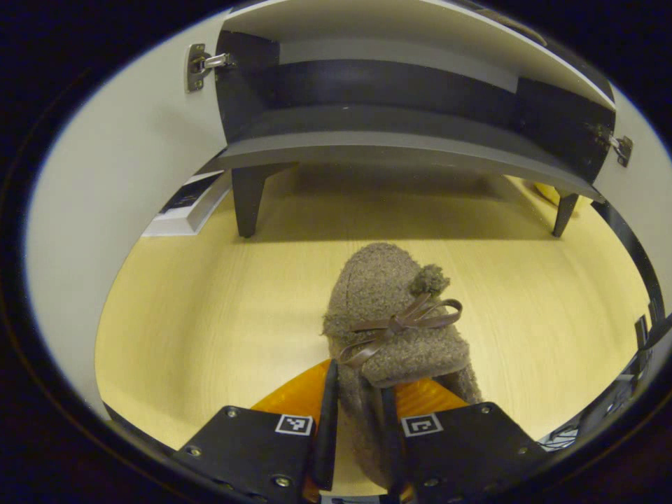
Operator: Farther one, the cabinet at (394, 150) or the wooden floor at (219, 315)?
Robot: The wooden floor.
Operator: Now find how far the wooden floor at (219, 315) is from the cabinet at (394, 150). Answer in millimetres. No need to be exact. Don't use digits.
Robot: Two hundred nineteen millimetres.
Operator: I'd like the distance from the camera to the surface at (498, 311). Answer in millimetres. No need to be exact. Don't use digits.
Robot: One hundred sixty-three millimetres.
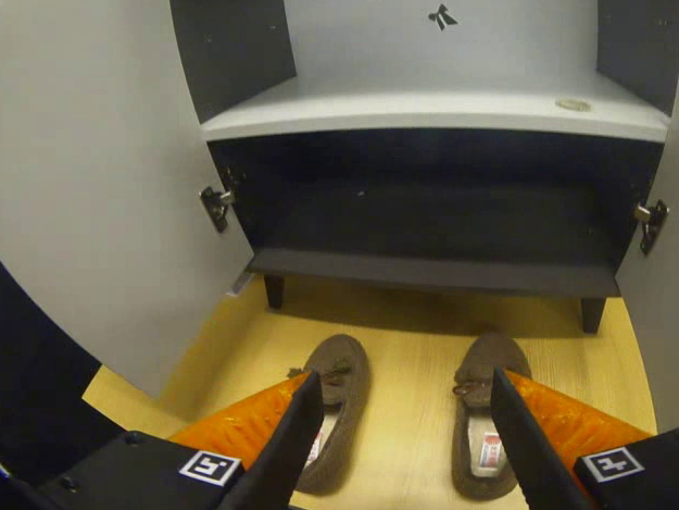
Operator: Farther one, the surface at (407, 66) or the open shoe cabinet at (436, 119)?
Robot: The surface at (407, 66).
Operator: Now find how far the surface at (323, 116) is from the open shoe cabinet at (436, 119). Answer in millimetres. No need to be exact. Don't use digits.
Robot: Ninety-four millimetres.
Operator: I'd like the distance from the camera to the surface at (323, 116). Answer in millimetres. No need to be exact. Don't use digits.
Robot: Two hundred seventy millimetres.
